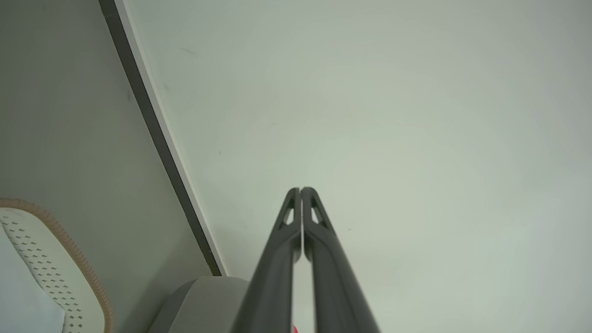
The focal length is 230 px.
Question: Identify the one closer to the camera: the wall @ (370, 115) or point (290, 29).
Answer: point (290, 29)

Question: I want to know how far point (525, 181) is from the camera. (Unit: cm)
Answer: 66 cm

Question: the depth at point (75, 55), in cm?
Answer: 45 cm

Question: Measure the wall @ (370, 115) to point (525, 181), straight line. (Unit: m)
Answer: 0.54 m

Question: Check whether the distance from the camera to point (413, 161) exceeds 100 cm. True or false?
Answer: false

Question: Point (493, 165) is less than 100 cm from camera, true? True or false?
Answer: true

